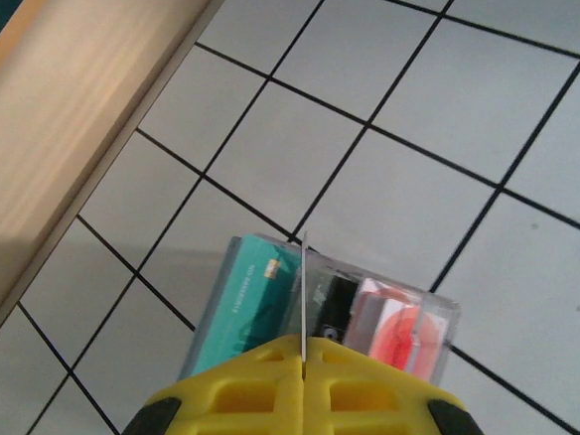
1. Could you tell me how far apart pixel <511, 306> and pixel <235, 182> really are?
About 8.3 inches
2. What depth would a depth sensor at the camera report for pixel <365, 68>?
About 11.8 inches
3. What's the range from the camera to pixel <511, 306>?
About 8.9 inches
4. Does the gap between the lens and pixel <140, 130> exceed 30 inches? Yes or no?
No
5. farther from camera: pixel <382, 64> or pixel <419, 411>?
Pixel <382, 64>
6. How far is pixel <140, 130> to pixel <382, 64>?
About 9.0 inches
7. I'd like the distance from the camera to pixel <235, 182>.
About 12.5 inches
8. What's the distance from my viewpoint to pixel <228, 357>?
About 8.4 inches
